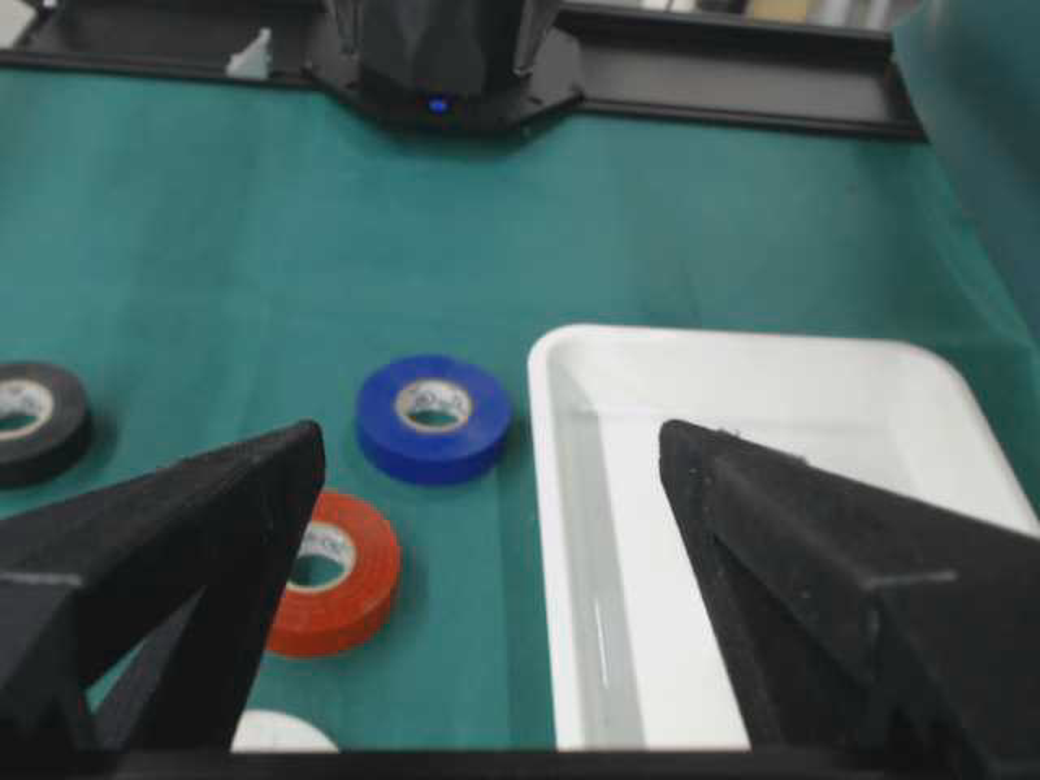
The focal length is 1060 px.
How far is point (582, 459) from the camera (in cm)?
51.0
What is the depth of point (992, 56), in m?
0.69
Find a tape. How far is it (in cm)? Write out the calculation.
Position in the image: (434, 413)
Edge pixels: (356, 420), (509, 420)
Size in pixels = 509 - 356 = 153 px
True size ~ 7.1 cm
Depth = focal length * true size / size in pixels = 1060 * 7.1 / 153 = 49.2 cm
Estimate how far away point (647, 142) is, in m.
0.75
